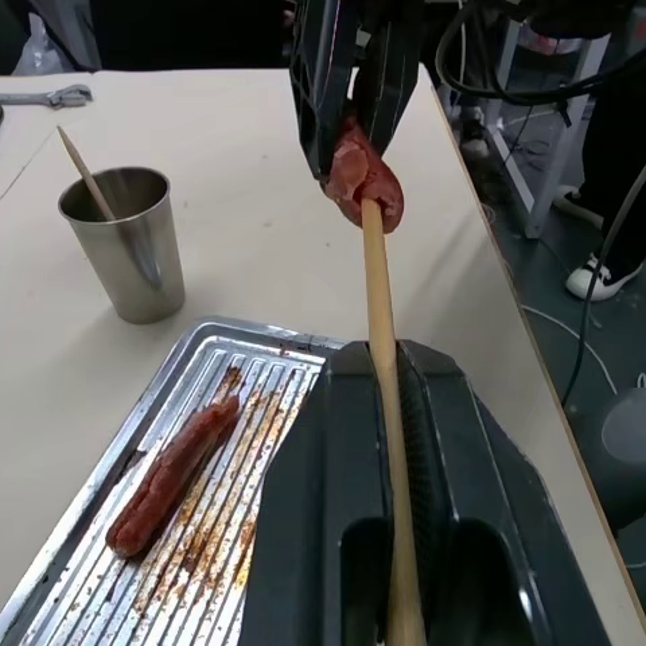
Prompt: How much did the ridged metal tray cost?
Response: The photo can't show what the tray cost.

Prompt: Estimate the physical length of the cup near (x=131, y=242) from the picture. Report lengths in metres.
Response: 0.098

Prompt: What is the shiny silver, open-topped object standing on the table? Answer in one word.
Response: Cup

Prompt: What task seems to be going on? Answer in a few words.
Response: Putting a sausage on a stick

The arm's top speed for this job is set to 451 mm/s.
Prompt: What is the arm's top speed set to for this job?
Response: The arm's top speed is set to 451 mm/s.

